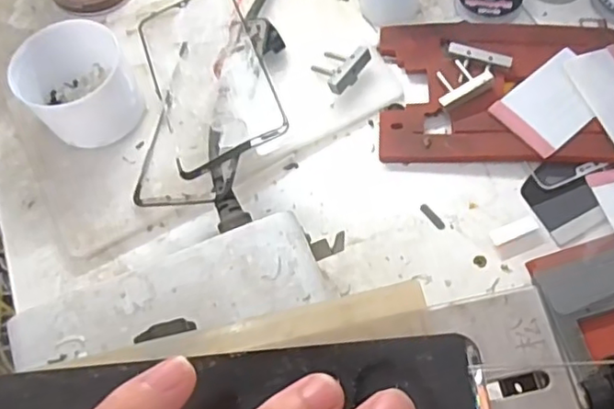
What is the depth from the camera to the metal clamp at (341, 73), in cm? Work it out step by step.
Edge pixels: (327, 84), (368, 47)
Actual size across the line of sight ~ 3.8 cm
Size in the image = sqrt((368 - 327)**2 + (84 - 47)**2) = 55 px
Focal length ~ 600 px
Distance from the camera = focal length * actual size / size in the image = 600 * 3.8 / 55 = 41.5 cm
